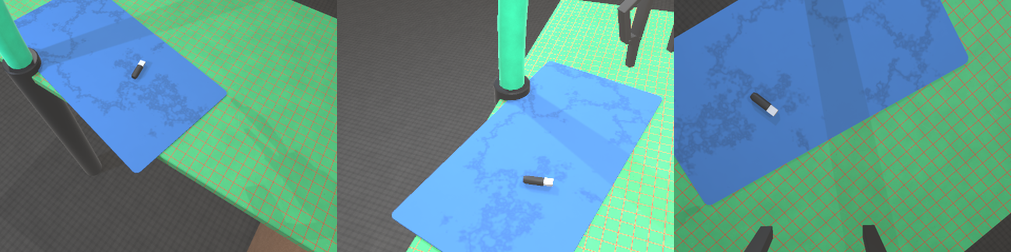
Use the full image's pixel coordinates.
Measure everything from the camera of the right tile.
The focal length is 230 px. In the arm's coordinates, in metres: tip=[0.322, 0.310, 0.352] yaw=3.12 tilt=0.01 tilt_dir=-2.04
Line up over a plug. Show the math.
Plug: pixel (764, 103)
Where the gripper would land: (825, 146)
Offset right in the picture: about -0.112 m
Offset up in the picture: about 0.085 m
Picture right, in the arm's axes = (cos(yaw), sin(yaw)) = (cos(3.12), sin(3.12)) = (-1.000, 0.022)
Picture up, in the arm's axes = (-sin(yaw), cos(yaw)) = (-0.022, -1.000)
Move = offset right * picture right + offset up * picture up = -0.112 * (-1.000, 0.022) + 0.085 * (-0.022, -1.000) = (0.110, -0.087) m
New position = tip + move = (0.322, 0.310) + (0.110, -0.087) = (0.432, 0.223) m
Distance to move = sqrt(0.110^2 + (-0.087)^2) = 0.140 m
Lined up before moving (within 0.02 m)? 0.140 >= 0.02, so no
